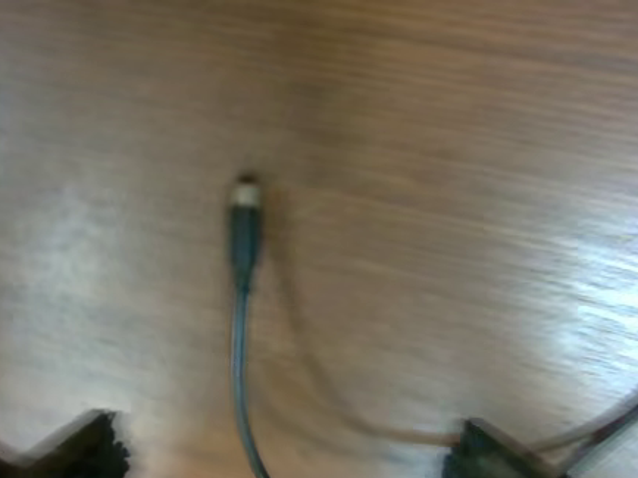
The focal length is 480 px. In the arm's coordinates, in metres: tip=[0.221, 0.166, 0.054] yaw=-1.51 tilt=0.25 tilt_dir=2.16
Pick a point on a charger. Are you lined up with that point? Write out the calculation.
Charger: pixel (247, 241)
Where the gripper would land: (337, 270)
Gap right in the picture ≈ -0.026 m
Gap up in the picture ≈ 0.010 m
Picture right, in the arm's axes = (cos(yaw), sin(yaw)) = (cos(-1.51), sin(-1.51)) = (0.061, -0.998)
Picture up, in the arm's axes = (-sin(yaw), cos(yaw)) = (0.998, 0.061)
Move = gap right * picture right + gap up * picture up = -0.026 * (0.061, -0.998) + 0.010 * (0.998, 0.061) = (0.008, 0.027) m
Target = tip + move = (0.221, 0.166) + (0.008, 0.027) = (0.229, 0.193) m
Length of the move = sqrt(0.008^2 + 0.027^2) = 0.028 m
Lined up (within 0.02 m)? 0.028 >= 0.02, so no
